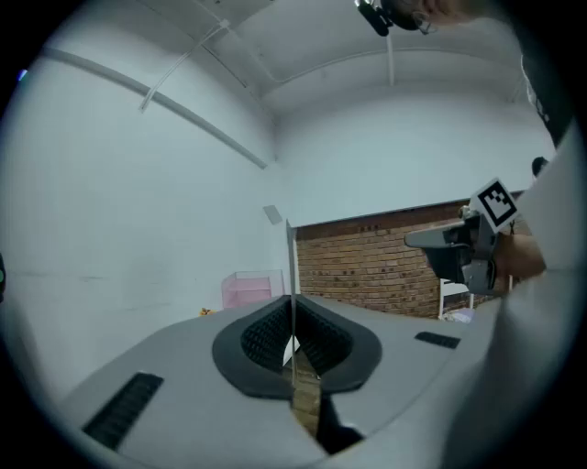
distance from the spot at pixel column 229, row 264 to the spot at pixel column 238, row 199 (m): 0.525
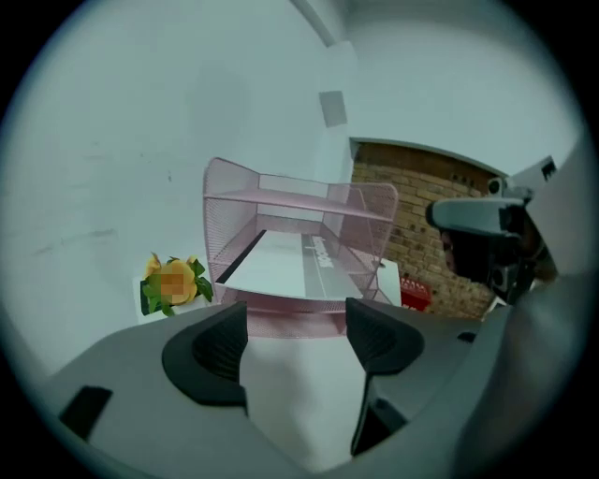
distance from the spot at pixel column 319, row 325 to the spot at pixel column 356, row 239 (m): 0.176
